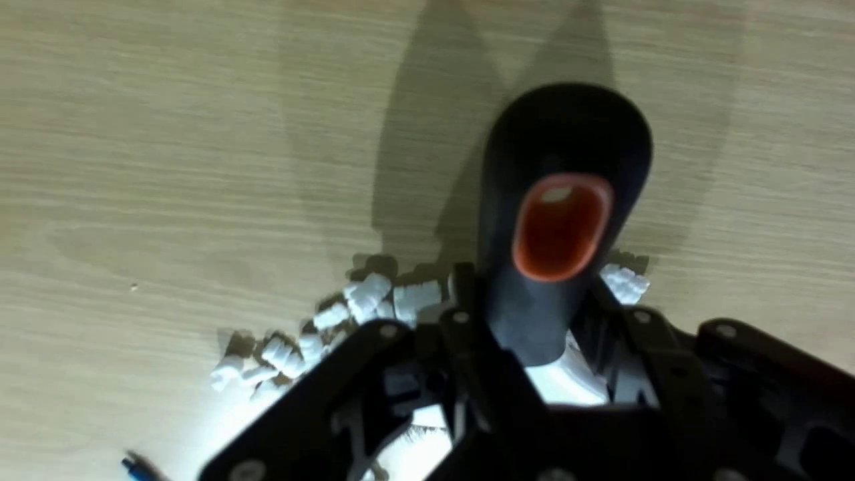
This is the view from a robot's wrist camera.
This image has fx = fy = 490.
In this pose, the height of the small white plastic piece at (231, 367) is 1.8 cm.
